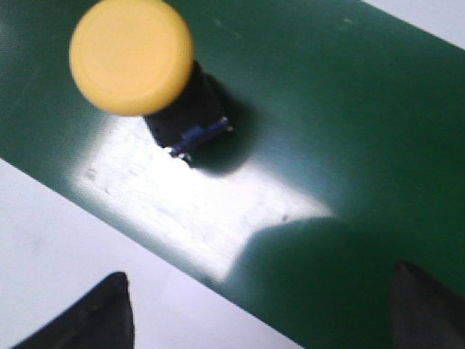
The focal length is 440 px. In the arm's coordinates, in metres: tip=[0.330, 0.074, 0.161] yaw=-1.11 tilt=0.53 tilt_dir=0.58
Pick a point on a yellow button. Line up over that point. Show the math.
Yellow button: pixel (130, 45)
Where the gripper would land: (279, 283)
Offset right in the picture ≈ -0.037 m
Offset up in the picture ≈ 0.072 m
Picture right, in the arm's axes = (cos(yaw), sin(yaw)) = (cos(-1.11), sin(-1.11)) = (0.445, -0.896)
Picture up, in the arm's axes = (-sin(yaw), cos(yaw)) = (0.896, 0.445)
Move = offset right * picture right + offset up * picture up = -0.037 * (0.445, -0.896) + 0.072 * (0.896, 0.445) = (0.048, 0.065) m
Target = tip + move = (0.330, 0.074) + (0.048, 0.065) = (0.378, 0.139) m
Distance to move = sqrt(0.048^2 + 0.065^2) = 0.081 m
Lined up before the move (within 0.02 m)? 0.081 >= 0.02, so no
